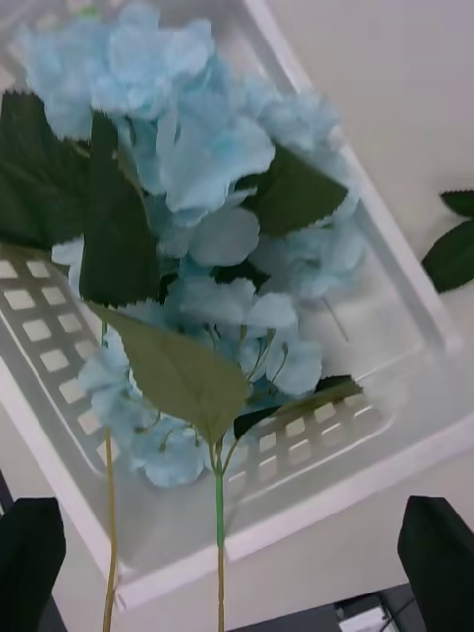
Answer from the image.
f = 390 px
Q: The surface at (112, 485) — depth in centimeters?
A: 25.7 centimeters
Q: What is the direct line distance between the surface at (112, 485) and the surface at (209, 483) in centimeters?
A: 7.0 centimeters
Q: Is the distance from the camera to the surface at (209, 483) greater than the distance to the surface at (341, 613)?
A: No
